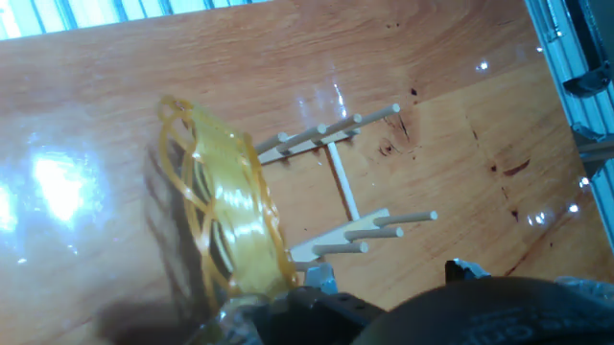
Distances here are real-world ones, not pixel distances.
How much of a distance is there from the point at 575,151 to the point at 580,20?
19.1 cm

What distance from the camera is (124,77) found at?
32.6 cm

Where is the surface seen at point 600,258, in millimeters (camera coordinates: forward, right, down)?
(604, 398, 115)

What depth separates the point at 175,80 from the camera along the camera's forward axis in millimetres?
346

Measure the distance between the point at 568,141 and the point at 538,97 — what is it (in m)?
0.08

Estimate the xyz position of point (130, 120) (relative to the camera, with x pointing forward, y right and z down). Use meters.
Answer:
(0.323, -0.135, -0.041)

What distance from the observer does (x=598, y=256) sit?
0.60 m

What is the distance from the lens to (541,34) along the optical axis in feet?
1.96

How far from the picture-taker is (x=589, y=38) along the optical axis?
62.4cm

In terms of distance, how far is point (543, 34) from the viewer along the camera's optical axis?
1.964 ft

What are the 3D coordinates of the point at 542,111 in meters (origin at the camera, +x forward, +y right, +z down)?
(0.586, 0.307, -0.086)

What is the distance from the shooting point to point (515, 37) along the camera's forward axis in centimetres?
58.1

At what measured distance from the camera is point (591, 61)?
0.62m

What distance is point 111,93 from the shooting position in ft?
1.05
